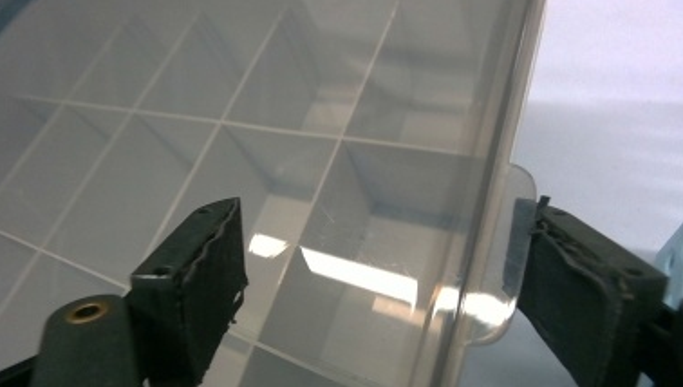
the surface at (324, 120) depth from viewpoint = 226 mm
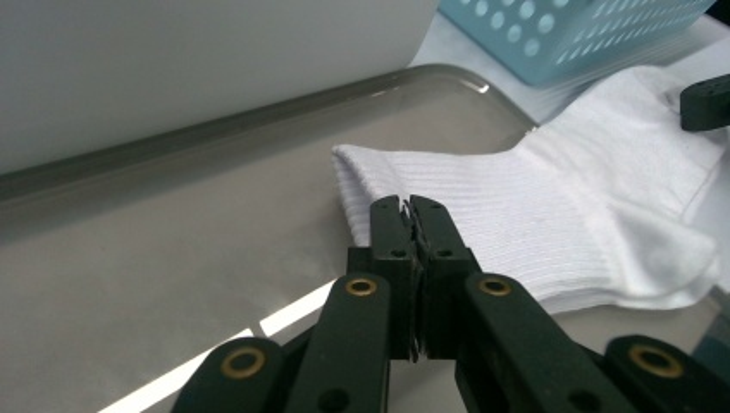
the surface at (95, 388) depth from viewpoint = 102 mm
